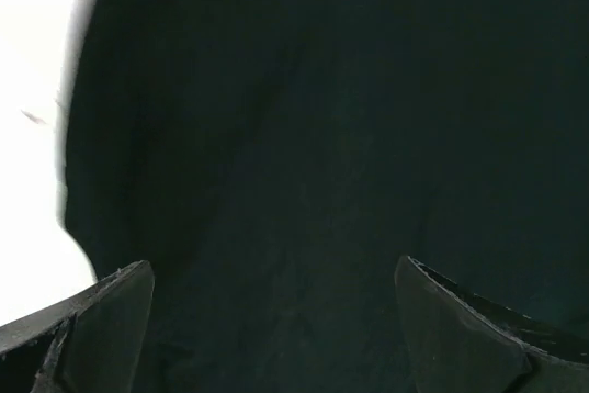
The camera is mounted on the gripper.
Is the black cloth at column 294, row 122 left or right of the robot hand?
Right.
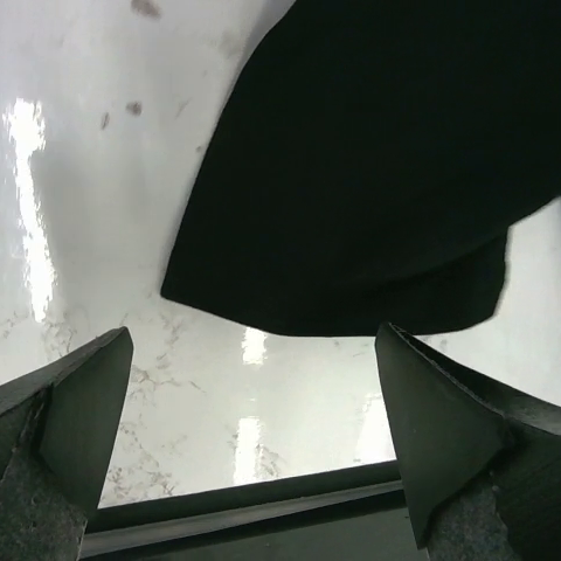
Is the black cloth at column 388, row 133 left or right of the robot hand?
Right.
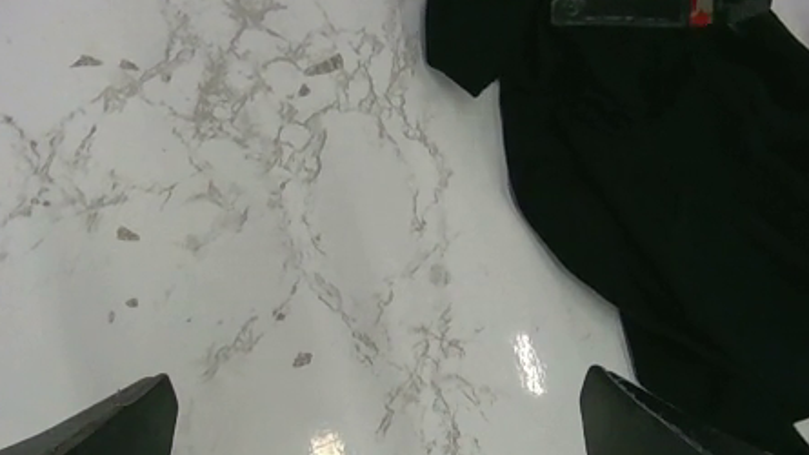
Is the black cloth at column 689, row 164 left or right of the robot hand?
Right.
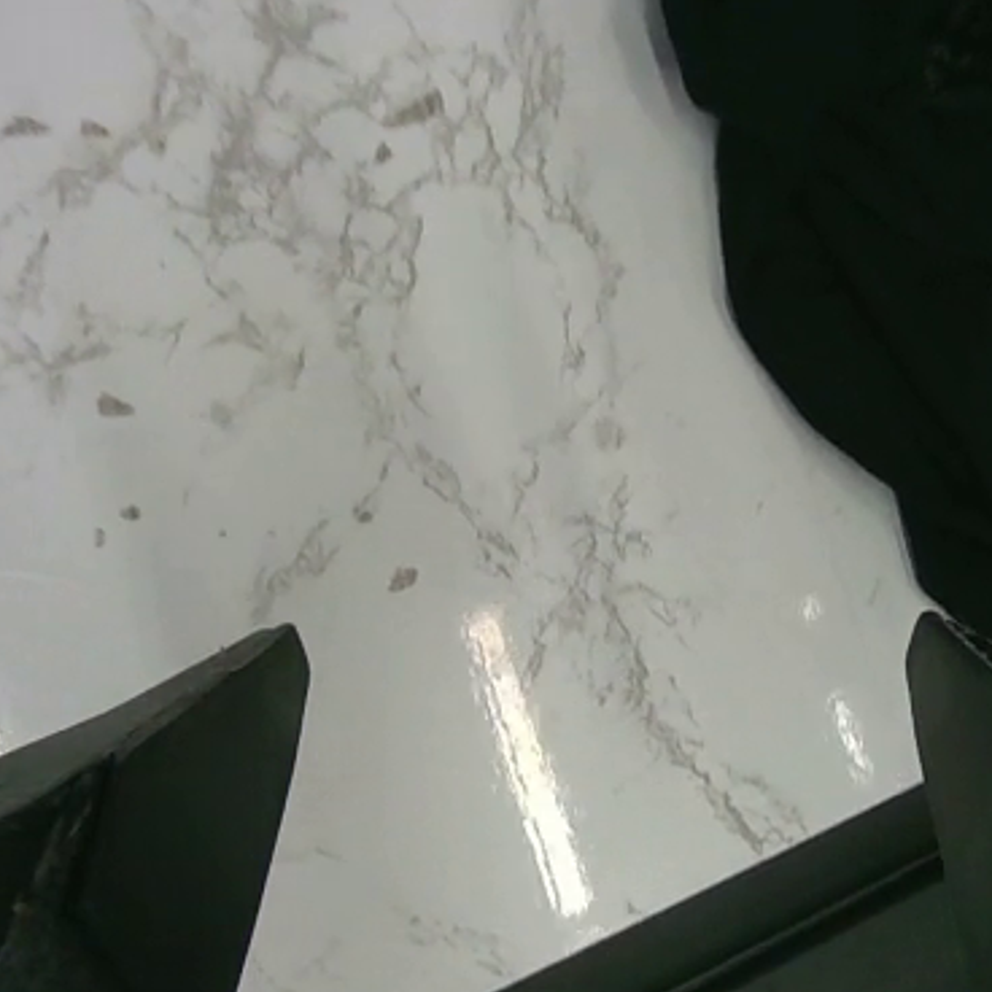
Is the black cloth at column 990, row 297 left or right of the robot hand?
Right.
